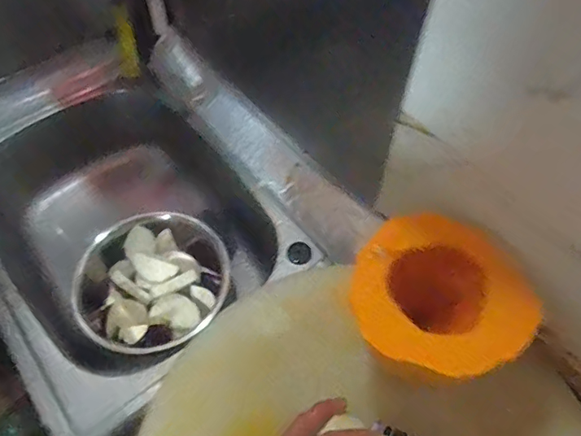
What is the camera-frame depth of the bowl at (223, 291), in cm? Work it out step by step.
Edges: (72, 283), (230, 283)
True size across the view ≈ 26.8 cm
Size in the image = 230 - 72 = 158 px
Focal length ≈ 480 px
Depth = focal length · true size / size in the image = 480 · 26.8 / 158 = 81.4 cm
